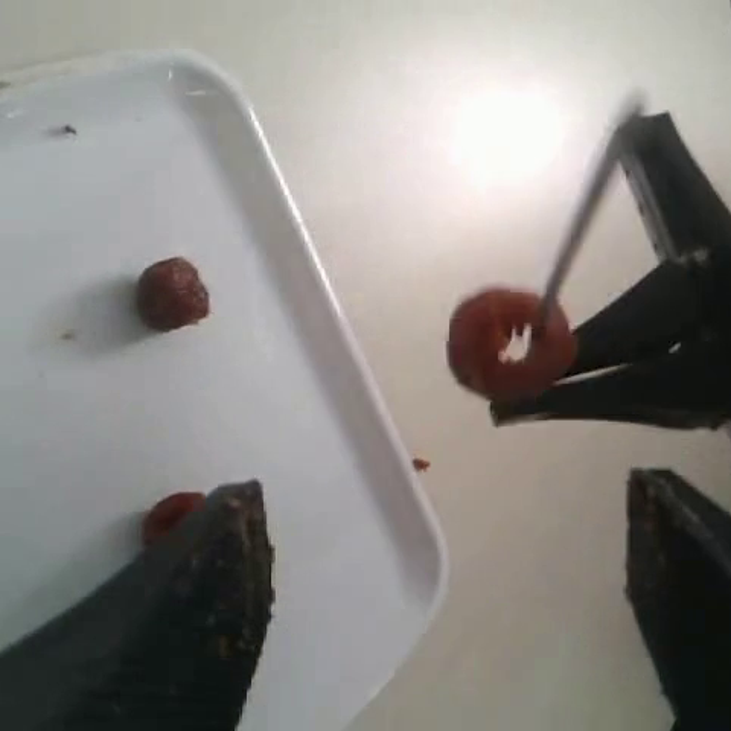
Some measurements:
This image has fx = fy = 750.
* **end effector to the white tray at x=87, y=418 axial:** 11.7 cm
* **the white tray at x=87, y=418 L/R:** Left
